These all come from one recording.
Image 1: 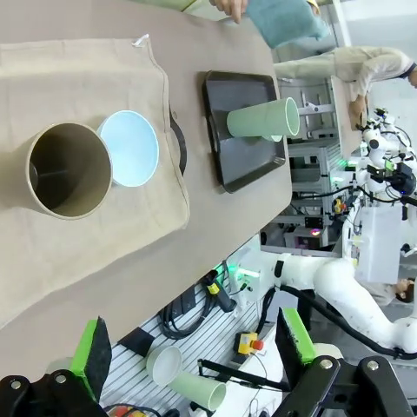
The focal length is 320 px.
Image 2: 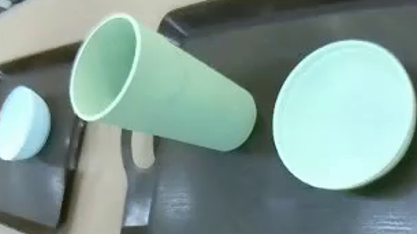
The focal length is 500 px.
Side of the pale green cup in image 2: left.
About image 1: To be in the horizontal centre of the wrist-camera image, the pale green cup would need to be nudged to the left.
